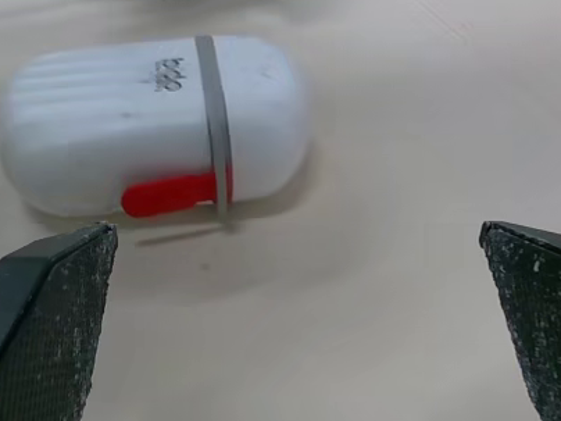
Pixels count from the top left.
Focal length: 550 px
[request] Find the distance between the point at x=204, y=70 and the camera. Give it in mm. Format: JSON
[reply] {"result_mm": 174}
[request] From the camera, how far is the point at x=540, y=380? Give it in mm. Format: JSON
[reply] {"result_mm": 86}
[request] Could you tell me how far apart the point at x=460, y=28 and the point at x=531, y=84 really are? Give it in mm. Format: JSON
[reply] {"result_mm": 52}
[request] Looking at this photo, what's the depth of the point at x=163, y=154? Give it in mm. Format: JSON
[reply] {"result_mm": 164}
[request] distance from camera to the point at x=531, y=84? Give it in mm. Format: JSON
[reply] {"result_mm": 256}
